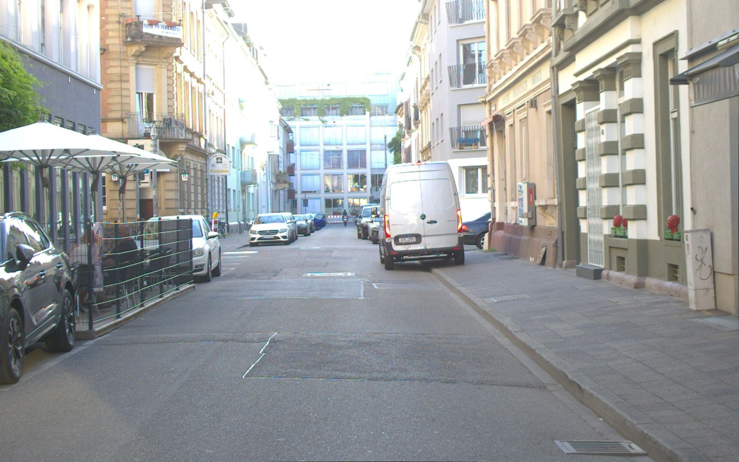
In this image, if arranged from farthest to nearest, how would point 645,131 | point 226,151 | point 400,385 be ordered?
point 226,151
point 645,131
point 400,385

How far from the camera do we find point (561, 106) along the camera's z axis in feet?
95.8

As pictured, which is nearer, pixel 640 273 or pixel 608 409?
pixel 608 409

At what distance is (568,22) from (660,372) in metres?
15.0

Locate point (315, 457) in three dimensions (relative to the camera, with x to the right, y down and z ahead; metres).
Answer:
(-0.33, 1.50, 8.62)

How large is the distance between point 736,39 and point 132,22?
137ft

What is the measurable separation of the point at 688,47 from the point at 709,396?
25.9ft

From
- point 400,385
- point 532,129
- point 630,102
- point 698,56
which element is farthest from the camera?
point 532,129

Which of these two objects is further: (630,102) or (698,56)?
(630,102)

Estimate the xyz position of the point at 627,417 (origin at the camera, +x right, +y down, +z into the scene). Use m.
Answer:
(1.95, 1.42, 9.84)

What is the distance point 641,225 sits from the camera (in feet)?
66.2

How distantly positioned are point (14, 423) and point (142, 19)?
150 ft

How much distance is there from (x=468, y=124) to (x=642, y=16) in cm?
3616

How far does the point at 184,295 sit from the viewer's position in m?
23.4

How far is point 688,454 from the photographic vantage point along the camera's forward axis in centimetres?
835

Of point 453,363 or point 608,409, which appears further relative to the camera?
point 453,363

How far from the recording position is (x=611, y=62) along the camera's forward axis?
22.3 meters

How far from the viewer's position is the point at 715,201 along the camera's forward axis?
16180 mm

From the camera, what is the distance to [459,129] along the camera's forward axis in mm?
57873

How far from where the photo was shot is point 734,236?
15.4 metres

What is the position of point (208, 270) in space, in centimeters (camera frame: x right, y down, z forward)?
(-334, 92, 2785)

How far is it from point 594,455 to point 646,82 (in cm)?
1158

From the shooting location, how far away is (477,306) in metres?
22.2
